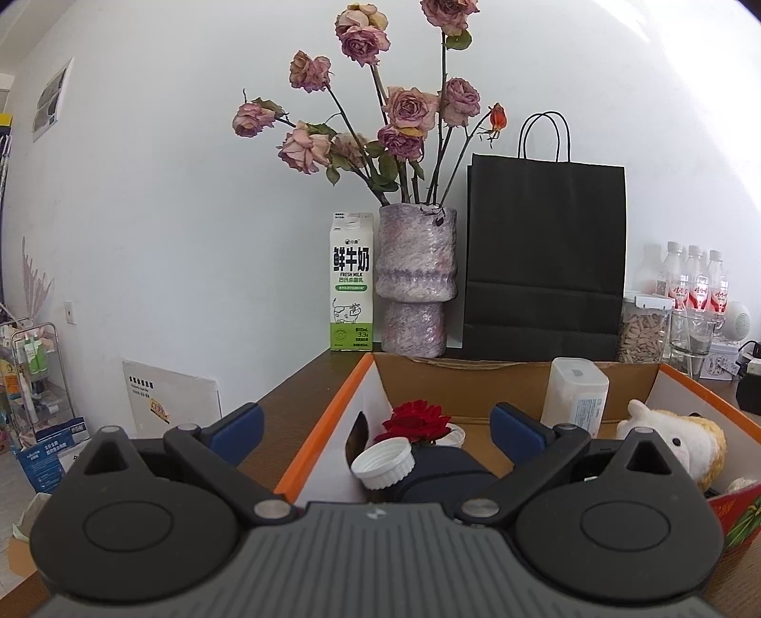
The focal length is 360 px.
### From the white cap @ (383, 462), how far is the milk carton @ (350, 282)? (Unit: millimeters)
406 millimeters

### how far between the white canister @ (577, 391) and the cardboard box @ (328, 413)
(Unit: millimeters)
185 millimeters

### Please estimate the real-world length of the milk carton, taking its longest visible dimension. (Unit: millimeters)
232 millimeters

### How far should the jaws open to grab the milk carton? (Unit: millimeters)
72 millimeters

